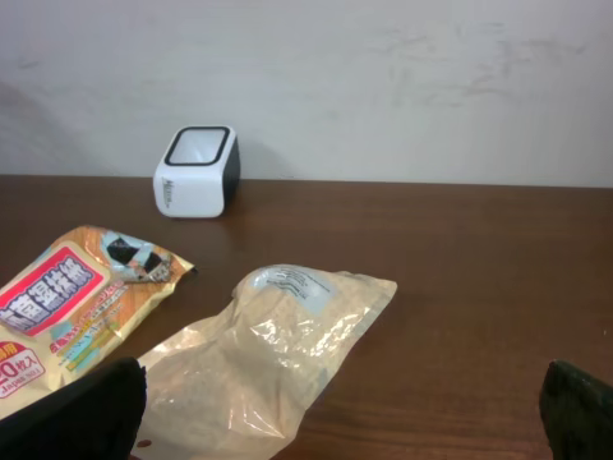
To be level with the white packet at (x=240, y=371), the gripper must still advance 148 mm.
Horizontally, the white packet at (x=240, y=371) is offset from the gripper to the left.
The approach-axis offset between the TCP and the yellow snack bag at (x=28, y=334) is 168 mm.
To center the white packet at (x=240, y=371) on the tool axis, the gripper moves 71 mm to the left and 138 mm down.
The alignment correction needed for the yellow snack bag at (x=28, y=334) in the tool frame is 230 mm to the left and 124 mm down.
